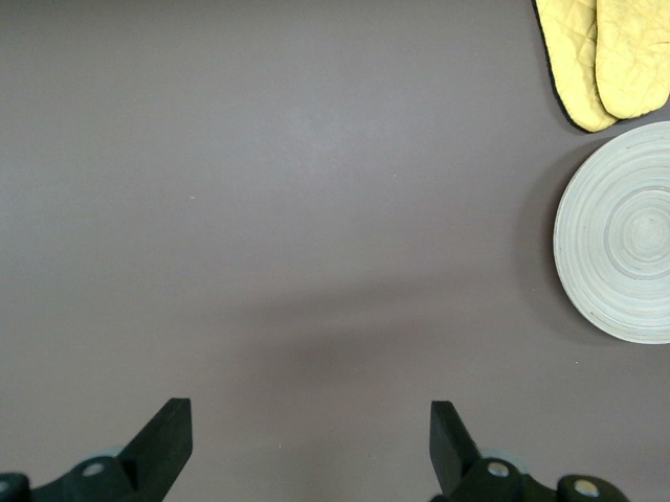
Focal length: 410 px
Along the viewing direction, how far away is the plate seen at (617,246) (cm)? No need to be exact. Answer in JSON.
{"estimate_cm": 56}
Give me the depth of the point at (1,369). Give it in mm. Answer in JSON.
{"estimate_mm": 588}
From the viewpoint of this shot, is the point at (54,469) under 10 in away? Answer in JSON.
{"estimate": false}
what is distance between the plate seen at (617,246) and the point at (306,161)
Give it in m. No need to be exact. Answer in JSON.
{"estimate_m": 0.45}
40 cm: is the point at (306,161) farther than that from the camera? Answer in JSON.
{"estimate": true}
